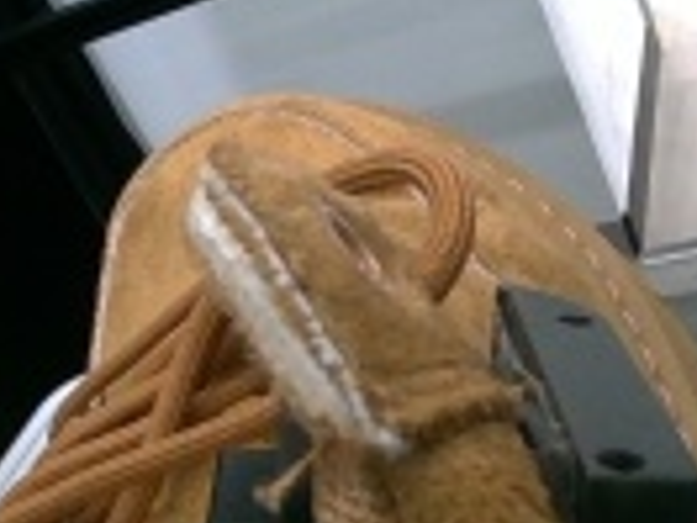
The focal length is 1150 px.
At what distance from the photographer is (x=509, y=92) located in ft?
5.76

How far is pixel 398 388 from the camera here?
8.9 centimetres

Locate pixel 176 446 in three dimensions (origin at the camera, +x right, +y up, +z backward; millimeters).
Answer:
(-24, -26, -156)

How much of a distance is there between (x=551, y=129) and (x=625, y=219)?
0.634ft

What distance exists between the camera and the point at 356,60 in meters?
1.79

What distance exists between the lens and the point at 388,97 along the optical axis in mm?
1812

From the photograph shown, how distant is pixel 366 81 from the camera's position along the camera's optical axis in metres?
1.81

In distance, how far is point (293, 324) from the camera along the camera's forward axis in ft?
0.31

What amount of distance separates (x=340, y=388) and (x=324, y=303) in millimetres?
11

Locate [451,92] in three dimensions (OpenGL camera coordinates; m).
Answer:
(0.158, 0.257, -1.779)

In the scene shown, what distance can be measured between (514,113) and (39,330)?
78.0cm

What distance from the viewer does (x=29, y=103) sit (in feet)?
4.71

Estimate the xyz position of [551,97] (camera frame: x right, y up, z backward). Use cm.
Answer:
(30.6, 24.5, -174.7)

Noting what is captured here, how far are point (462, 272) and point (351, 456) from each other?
7.1 centimetres

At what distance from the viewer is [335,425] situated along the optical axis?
0.09m

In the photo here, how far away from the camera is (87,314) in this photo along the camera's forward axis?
1.57 meters
